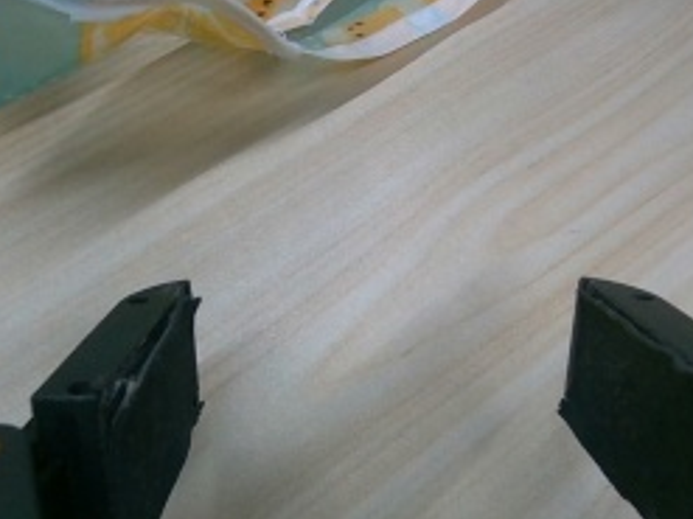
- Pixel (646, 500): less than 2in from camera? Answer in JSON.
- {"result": false}
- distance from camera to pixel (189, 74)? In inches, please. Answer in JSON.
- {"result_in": 5.7}
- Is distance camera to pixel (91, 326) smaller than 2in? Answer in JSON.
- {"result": false}
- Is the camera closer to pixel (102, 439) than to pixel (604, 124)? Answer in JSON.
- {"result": true}
